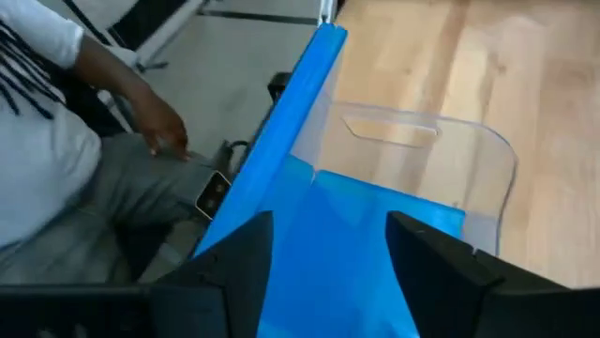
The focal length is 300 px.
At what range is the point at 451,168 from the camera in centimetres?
29.9

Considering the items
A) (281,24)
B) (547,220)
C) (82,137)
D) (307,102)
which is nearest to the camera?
(307,102)

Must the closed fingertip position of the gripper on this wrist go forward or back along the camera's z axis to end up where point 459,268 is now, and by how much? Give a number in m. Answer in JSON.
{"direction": "back", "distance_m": 0.043}

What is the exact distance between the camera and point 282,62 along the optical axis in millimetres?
1731

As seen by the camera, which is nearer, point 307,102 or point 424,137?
point 307,102

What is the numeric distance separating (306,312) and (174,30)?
96.21 inches

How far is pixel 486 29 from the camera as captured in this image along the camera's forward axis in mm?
385

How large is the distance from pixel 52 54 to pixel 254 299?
0.836 metres

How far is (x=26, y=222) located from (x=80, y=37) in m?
0.415

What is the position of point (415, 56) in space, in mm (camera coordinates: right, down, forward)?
(145, -144, 388)

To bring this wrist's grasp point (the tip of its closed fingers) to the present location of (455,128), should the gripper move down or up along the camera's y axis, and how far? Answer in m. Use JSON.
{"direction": "up", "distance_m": 0.062}

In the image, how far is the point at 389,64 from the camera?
39.1 centimetres

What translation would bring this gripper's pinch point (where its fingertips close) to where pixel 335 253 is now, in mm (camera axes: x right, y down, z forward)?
(19, 56, 161)

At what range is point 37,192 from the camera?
59.6 centimetres

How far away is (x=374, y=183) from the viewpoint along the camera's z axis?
310 mm

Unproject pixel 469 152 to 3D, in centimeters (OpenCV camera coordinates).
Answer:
(16.8, -1.7, 30.4)

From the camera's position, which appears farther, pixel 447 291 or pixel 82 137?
pixel 82 137

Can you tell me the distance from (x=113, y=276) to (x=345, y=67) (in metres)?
0.602

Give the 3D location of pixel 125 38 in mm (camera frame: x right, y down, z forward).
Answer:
(-1159, -858, 1968)

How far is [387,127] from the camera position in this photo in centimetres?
34.1

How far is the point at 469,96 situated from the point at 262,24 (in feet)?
6.257

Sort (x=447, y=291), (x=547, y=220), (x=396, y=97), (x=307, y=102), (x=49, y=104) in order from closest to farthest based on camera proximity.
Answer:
(x=447, y=291) → (x=307, y=102) → (x=547, y=220) → (x=396, y=97) → (x=49, y=104)

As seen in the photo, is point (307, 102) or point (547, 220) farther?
point (547, 220)

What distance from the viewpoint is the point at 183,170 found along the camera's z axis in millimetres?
680

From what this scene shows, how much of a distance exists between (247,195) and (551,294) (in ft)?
0.307

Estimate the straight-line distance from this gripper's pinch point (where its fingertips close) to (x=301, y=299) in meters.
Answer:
0.171

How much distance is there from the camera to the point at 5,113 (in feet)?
1.773
